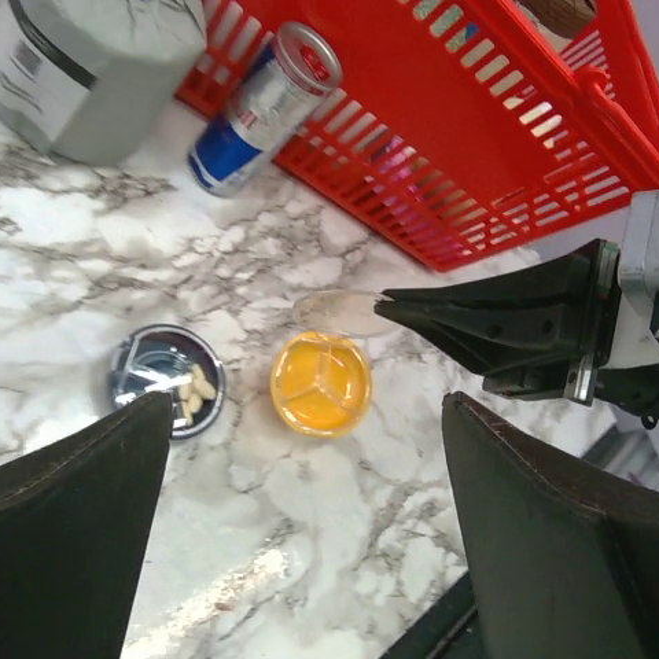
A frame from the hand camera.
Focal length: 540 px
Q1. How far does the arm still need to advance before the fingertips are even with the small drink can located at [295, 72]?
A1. 260 millimeters

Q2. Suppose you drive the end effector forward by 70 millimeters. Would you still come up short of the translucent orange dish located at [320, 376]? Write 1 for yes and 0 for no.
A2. 1

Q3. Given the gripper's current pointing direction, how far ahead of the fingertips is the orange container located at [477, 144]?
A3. 304 millimeters

